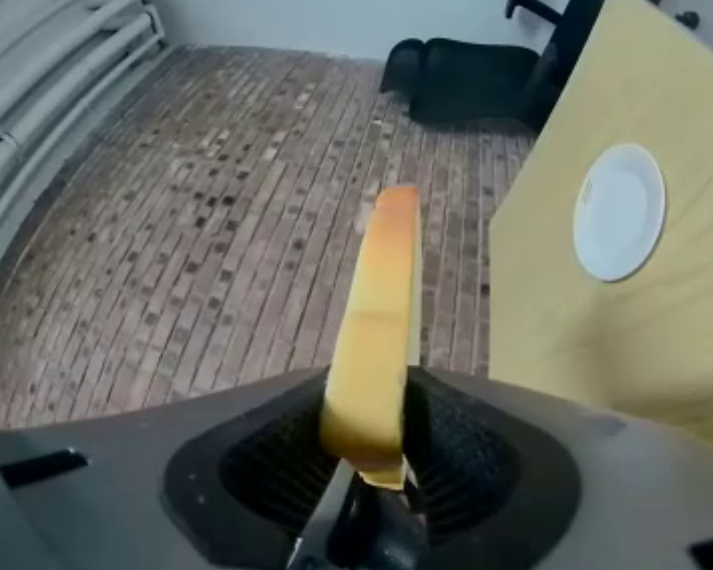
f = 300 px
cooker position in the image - Not in frame
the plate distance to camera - 26.1cm
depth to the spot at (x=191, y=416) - 7.4cm
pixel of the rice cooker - Not found
